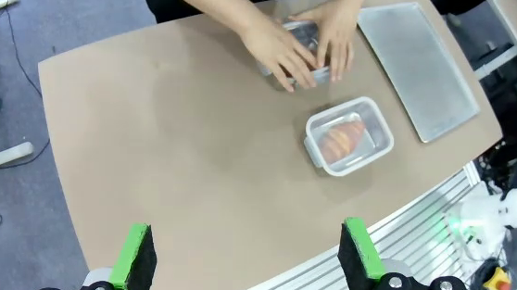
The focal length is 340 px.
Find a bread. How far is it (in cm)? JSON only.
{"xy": [341, 140], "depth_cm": 67.7}
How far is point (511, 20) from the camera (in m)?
1.35
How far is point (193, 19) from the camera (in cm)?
74.7
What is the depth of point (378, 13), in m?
0.89
